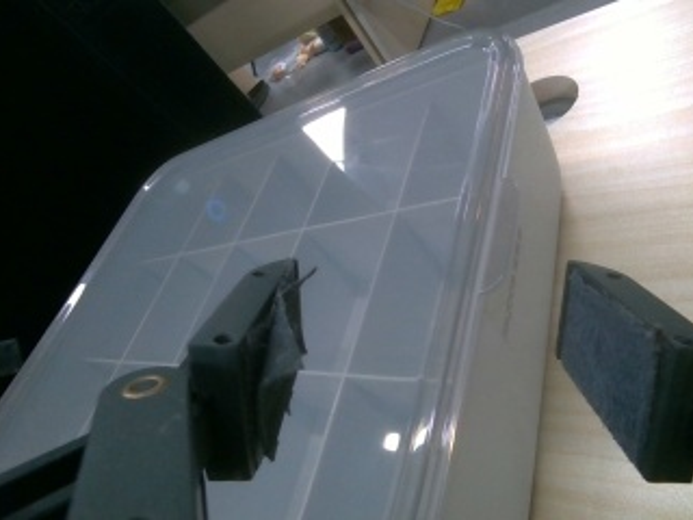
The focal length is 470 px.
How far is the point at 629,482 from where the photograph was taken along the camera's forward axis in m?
0.156

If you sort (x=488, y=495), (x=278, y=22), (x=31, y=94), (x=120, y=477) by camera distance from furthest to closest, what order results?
1. (x=278, y=22)
2. (x=31, y=94)
3. (x=488, y=495)
4. (x=120, y=477)

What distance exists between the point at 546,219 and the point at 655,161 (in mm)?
65

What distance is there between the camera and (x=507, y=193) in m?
0.161

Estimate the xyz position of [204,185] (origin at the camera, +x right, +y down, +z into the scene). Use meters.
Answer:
(-0.109, -0.058, 0.375)

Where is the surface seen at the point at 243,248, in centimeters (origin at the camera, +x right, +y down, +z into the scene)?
(-6.6, -0.8, 31.4)

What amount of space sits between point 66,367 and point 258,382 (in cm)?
31.9

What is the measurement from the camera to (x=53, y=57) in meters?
1.315

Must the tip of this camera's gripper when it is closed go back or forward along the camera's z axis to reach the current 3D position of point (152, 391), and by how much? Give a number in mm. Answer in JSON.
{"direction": "back", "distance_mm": 43}

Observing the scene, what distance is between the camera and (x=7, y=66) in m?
1.275

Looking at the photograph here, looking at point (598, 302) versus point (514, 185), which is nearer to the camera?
point (598, 302)

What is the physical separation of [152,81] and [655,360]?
160.8 cm

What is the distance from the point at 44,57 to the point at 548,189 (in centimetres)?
149.6

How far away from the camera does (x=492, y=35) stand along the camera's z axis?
214 millimetres

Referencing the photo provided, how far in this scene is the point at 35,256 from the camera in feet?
4.072

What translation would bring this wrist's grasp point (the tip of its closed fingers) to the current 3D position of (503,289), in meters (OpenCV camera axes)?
(0.034, 0.003, 0.042)

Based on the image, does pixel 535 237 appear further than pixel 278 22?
No

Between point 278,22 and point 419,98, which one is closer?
point 419,98

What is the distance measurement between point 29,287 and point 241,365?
4.460 feet

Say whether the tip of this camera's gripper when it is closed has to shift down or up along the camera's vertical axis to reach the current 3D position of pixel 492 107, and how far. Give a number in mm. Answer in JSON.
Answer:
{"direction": "up", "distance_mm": 66}

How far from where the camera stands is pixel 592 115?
25.3cm

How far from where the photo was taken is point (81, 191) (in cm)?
136.4

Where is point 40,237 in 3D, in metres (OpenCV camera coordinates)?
(-0.782, -0.059, 1.273)

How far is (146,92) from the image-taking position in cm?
144.4

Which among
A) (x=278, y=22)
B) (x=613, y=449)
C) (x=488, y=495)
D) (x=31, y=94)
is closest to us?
(x=488, y=495)

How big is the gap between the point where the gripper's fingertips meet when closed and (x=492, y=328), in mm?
48

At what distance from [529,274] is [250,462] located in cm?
14.1
